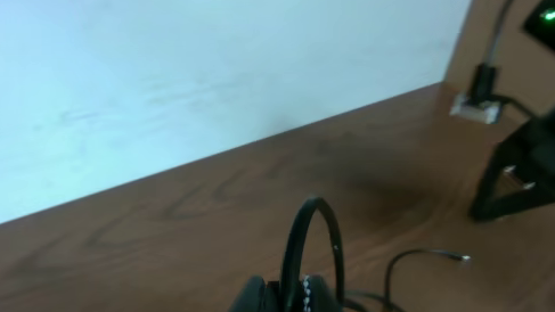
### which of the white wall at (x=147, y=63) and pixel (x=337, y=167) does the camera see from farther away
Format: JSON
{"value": "pixel (x=337, y=167)"}

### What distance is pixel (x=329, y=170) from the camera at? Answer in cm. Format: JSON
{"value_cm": 72.4}

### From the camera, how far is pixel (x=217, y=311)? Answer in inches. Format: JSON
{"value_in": 18.6}

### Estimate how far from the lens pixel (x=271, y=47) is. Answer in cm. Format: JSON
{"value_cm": 67.1}

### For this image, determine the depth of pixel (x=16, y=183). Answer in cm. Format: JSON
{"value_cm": 53.6}

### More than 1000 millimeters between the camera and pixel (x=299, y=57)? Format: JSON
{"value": false}

